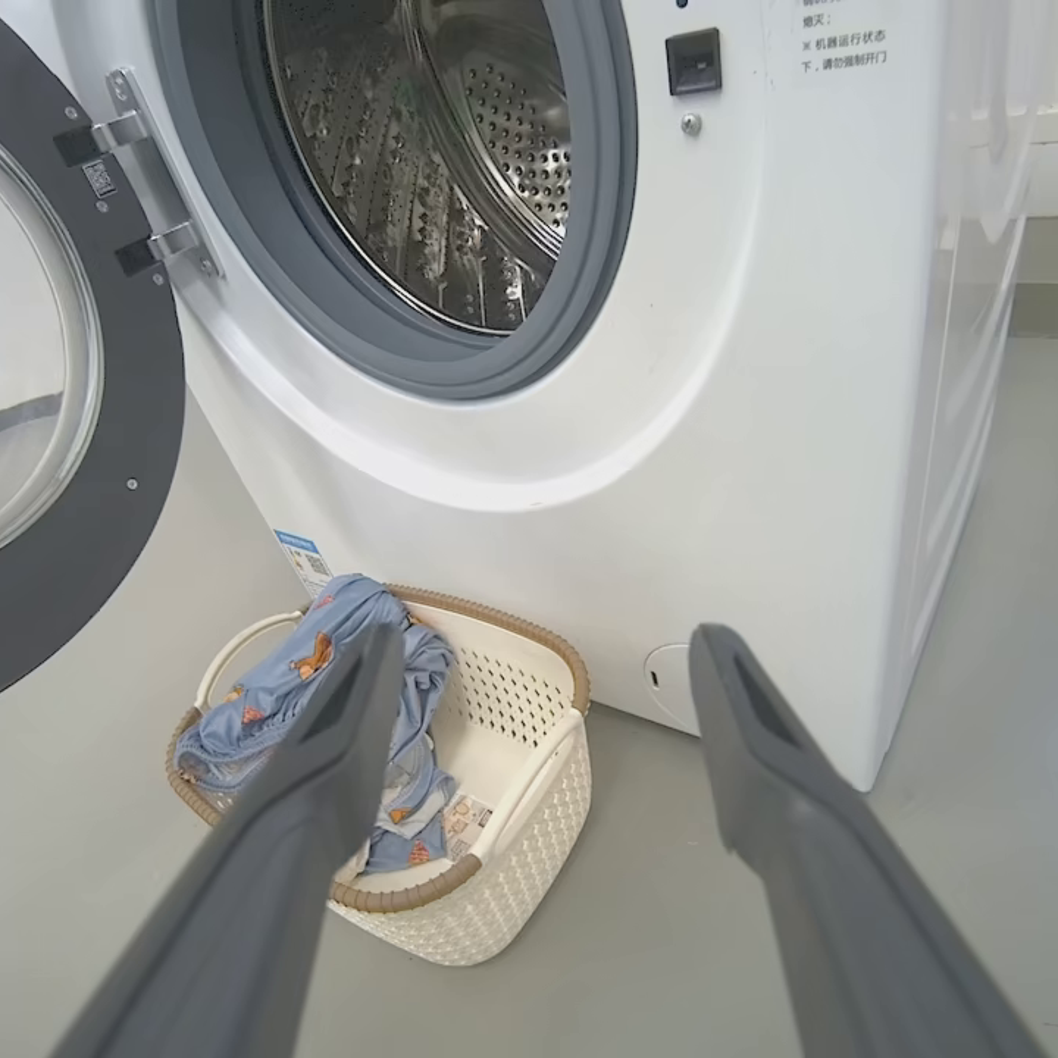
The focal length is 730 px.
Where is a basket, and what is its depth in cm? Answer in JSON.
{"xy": [447, 908], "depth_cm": 37.8}
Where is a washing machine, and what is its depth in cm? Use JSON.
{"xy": [585, 431], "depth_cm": 43.5}
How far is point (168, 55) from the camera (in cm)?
43.3
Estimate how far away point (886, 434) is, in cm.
31.5
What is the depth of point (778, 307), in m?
0.31
